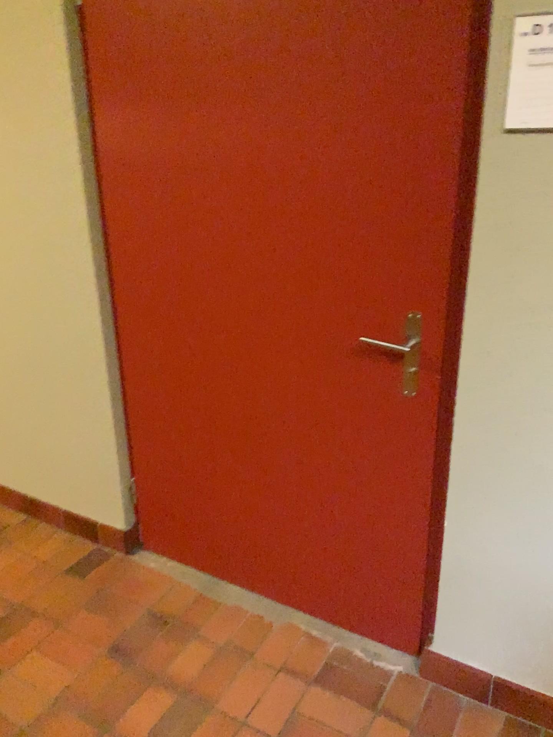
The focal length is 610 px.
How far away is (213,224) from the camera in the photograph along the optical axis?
5.78ft

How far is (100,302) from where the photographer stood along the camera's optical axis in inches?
82.2

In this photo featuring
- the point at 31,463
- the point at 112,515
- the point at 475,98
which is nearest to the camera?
the point at 475,98

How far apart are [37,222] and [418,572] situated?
169 centimetres

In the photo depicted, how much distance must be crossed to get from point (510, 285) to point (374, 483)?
695mm

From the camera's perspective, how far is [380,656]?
6.08ft

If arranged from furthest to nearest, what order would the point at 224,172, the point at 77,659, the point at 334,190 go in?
the point at 77,659, the point at 224,172, the point at 334,190

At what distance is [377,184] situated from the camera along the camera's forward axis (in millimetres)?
1479

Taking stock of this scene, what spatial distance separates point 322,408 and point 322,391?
54 mm

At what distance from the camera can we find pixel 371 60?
1.39 meters

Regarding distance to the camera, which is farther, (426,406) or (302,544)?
(302,544)

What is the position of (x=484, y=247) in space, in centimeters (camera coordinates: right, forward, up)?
(47, 139, 26)

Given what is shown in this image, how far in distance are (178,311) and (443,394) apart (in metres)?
0.85

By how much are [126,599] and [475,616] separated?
1145 mm

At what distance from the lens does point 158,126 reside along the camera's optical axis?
69.1 inches

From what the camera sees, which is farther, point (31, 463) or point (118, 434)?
point (31, 463)

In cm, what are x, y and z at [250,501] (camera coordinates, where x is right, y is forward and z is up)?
(-8, 203, -47)

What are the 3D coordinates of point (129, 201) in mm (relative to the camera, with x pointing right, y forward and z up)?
(-453, 1900, 494)

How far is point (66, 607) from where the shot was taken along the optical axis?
2062 mm

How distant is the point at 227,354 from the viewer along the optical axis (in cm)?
188

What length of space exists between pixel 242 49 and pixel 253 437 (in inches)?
43.5

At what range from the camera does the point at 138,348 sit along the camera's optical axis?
2.08 metres
